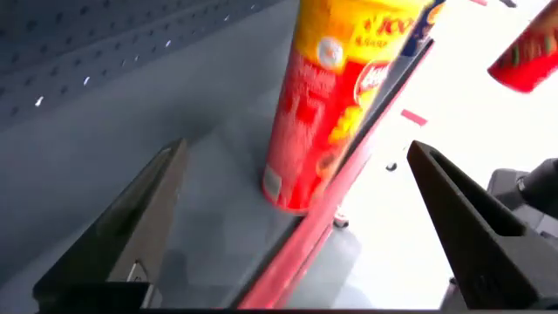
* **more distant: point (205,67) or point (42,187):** point (205,67)
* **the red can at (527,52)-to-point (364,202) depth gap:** 127.5 centimetres
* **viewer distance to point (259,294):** 23.8 centimetres
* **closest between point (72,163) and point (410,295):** point (72,163)
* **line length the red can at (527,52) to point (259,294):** 30.0 centimetres
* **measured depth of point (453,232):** 9.3 centimetres
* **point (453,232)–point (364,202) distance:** 148.2 centimetres
